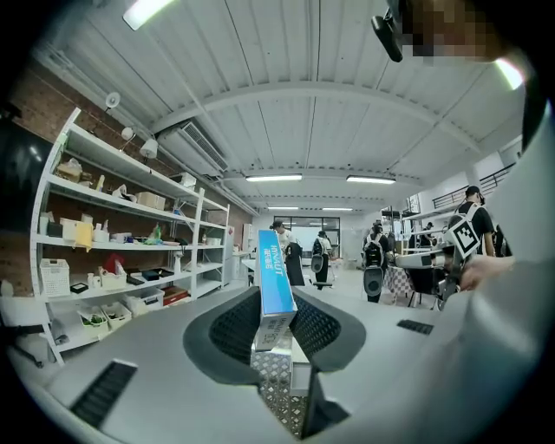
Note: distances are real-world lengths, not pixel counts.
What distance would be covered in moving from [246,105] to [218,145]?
1011mm

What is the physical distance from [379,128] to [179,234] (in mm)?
3775

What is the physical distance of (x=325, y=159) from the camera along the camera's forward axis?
2401 mm

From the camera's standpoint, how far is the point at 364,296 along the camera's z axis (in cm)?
221.6

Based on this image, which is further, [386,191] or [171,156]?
[386,191]

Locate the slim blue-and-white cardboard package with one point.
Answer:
(275, 277)

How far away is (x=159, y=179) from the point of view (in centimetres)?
122.9

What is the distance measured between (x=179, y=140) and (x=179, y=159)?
0.539 metres

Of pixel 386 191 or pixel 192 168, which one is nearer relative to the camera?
pixel 192 168

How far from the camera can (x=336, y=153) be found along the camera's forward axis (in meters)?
2.165

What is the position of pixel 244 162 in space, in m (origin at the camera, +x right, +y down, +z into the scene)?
(-0.644, -1.316, 2.690)

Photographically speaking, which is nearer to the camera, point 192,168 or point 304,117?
point 304,117

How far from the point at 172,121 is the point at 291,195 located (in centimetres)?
388.3

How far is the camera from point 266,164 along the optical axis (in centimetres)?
274.2

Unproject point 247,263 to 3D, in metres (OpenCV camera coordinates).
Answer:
(-0.436, 0.693, 2.126)

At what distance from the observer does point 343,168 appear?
2.647 meters

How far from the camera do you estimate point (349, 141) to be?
1.810 meters

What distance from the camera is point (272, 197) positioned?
472.3 centimetres
